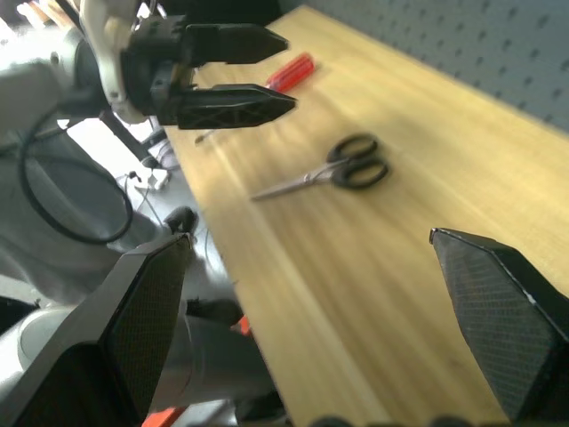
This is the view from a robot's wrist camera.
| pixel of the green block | Not in view. |
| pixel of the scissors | (x=333, y=173) |
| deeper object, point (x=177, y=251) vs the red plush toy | No red plush toy visible. |
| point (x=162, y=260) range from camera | 85 mm. |
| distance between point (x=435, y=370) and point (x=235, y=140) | 313 mm. |
